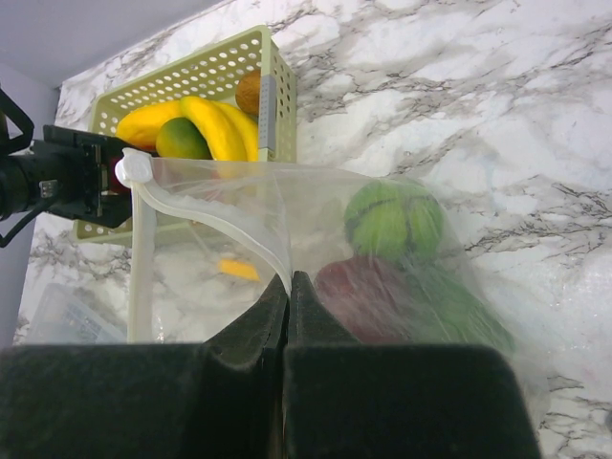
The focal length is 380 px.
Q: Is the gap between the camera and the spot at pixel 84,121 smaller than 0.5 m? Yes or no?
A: No
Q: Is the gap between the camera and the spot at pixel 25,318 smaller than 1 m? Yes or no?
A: Yes
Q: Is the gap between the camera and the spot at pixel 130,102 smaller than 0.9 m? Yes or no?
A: Yes
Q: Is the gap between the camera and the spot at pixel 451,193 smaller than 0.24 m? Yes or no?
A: No
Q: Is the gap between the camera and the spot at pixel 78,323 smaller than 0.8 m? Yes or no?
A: Yes
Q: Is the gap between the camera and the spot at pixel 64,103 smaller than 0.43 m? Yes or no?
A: No
